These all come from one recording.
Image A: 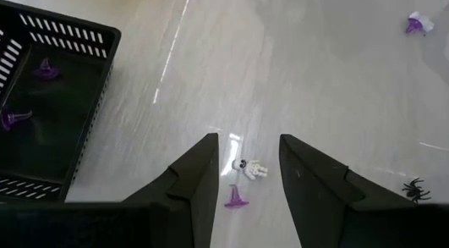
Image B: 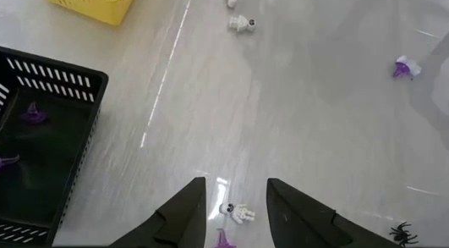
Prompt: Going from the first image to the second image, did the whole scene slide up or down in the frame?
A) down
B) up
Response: A

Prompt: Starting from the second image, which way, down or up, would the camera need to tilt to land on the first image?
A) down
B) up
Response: A

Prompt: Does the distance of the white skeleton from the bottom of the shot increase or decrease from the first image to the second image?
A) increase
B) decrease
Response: B

